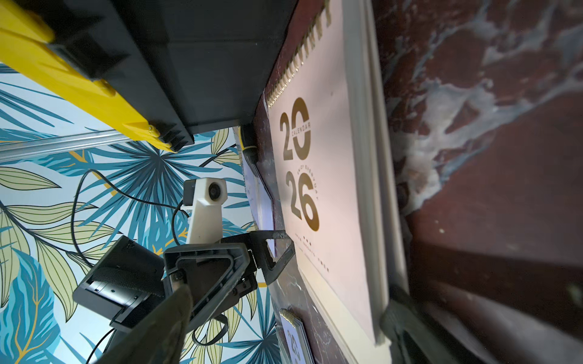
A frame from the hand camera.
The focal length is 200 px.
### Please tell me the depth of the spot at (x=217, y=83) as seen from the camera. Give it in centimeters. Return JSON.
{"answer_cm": 20.3}

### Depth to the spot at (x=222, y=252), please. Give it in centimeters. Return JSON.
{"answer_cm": 17.0}

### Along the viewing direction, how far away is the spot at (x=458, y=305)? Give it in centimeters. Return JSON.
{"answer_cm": 8.0}

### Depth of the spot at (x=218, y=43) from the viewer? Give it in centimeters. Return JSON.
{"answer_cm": 14.9}

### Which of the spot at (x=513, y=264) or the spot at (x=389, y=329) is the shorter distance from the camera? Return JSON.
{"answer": "spot at (x=513, y=264)"}

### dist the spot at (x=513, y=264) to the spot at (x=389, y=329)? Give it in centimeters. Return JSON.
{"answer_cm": 5.3}

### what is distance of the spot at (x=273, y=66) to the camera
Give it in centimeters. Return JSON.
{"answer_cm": 20.9}

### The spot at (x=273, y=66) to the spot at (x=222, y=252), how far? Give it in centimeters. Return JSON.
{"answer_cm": 17.4}

